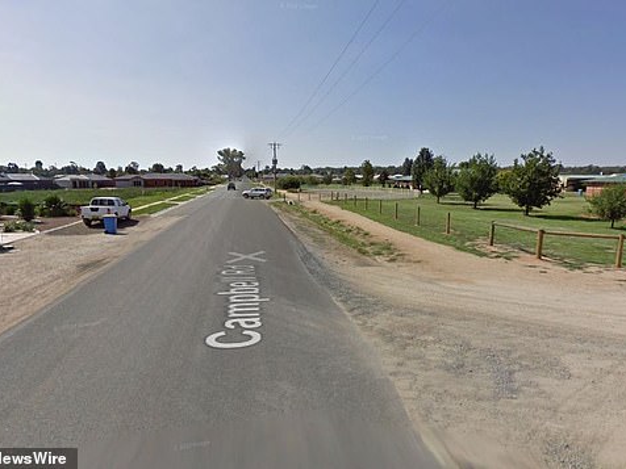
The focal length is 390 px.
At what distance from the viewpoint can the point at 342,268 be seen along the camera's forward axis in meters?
10.3

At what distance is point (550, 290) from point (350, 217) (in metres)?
16.8

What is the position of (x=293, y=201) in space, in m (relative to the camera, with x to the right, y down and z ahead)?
(-1.89, -3.45, 41.07)

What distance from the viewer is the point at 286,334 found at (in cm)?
556

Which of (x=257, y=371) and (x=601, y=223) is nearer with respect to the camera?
(x=257, y=371)

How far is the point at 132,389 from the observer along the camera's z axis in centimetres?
414

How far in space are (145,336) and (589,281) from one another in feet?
30.0

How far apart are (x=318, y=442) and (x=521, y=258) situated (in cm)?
1018

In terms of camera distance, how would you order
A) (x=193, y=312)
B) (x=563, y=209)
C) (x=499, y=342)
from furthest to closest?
1. (x=563, y=209)
2. (x=193, y=312)
3. (x=499, y=342)

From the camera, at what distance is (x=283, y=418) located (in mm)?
3522

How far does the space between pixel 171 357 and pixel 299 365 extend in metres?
1.58

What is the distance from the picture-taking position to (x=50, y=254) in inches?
500

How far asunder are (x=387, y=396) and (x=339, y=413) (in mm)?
584

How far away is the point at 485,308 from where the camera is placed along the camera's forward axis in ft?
21.8

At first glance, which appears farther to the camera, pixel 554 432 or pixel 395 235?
pixel 395 235

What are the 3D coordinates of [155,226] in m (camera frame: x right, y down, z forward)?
(-7.75, -0.39, 20.05)

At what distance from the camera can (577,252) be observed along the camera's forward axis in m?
12.0

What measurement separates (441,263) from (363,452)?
27.1ft

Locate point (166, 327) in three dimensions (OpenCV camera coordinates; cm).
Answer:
(-214, 138, 592)

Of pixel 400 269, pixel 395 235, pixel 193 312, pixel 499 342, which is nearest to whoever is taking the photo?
pixel 499 342

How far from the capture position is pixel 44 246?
14300 mm

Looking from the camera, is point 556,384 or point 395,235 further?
point 395,235

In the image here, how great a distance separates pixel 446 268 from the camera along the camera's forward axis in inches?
391
